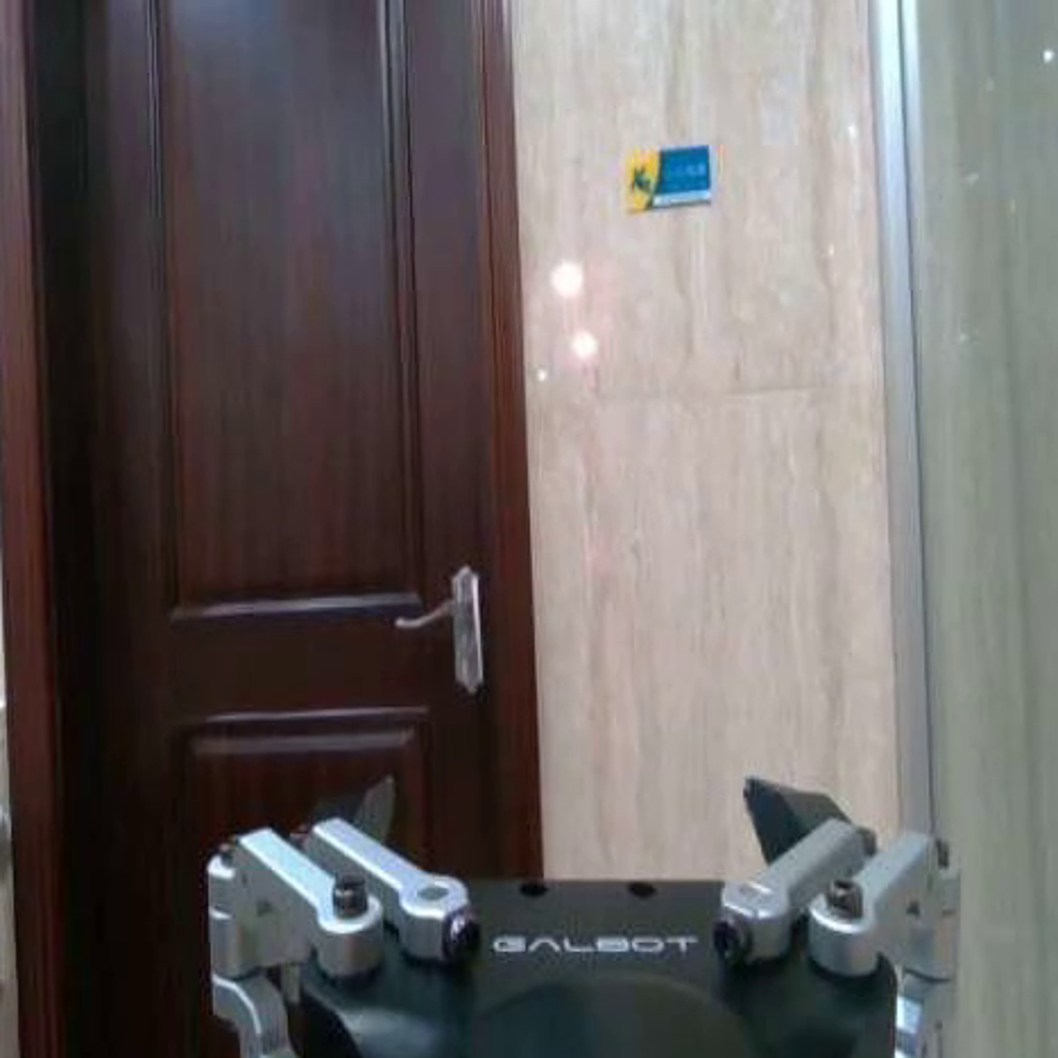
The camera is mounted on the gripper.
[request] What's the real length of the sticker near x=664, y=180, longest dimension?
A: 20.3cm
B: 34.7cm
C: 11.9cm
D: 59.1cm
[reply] C: 11.9cm
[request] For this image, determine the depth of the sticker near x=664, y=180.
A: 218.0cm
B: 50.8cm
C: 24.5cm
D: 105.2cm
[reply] D: 105.2cm
